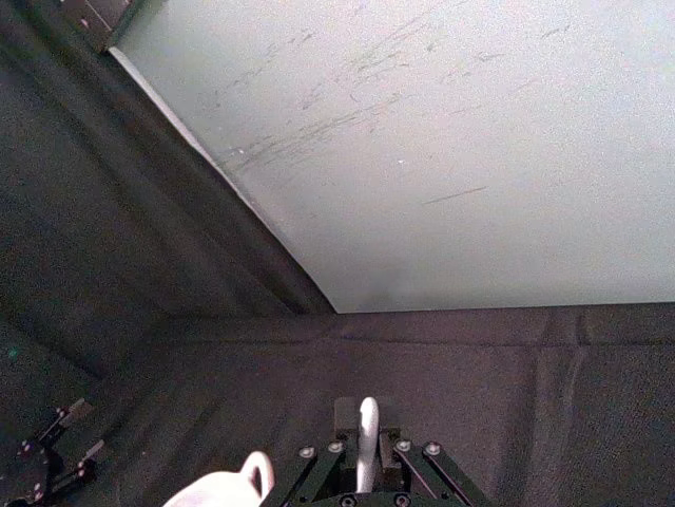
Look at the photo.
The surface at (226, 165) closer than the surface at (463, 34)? no
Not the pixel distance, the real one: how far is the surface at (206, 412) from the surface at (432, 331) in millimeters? approx. 324 millimeters
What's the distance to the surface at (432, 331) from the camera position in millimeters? approx. 412 millimeters
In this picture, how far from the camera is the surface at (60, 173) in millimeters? approx. 788 millimeters
